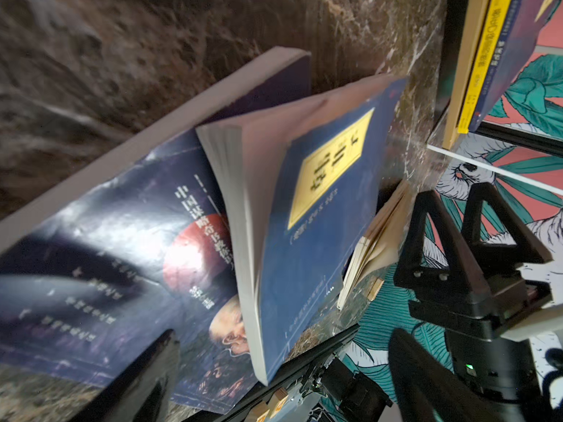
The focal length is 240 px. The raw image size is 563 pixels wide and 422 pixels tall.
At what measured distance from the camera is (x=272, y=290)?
0.361 ft

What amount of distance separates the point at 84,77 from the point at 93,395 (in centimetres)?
13.6

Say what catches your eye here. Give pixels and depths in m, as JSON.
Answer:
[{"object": "spread books", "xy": [71, 273], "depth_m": 0.079}]

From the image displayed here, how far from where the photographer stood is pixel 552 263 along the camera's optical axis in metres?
0.657

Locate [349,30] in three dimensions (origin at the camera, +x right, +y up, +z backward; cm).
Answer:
(4.2, 10.4, -14.7)

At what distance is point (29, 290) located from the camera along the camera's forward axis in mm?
73

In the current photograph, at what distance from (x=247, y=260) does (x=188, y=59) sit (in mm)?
73

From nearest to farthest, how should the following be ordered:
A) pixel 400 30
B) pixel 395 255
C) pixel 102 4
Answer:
pixel 102 4
pixel 400 30
pixel 395 255

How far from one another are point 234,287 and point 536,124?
958 mm

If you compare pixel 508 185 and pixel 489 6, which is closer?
pixel 489 6

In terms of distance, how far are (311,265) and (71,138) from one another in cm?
11.4

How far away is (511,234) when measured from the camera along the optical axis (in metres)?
0.222

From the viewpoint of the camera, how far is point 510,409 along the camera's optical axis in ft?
0.638

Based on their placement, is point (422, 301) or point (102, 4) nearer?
point (102, 4)

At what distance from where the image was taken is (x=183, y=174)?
90 millimetres

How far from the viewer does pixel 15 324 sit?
0.244 ft

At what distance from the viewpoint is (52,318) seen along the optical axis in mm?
81

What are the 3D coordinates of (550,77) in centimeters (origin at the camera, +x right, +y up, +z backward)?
(61.4, 28.6, -54.9)
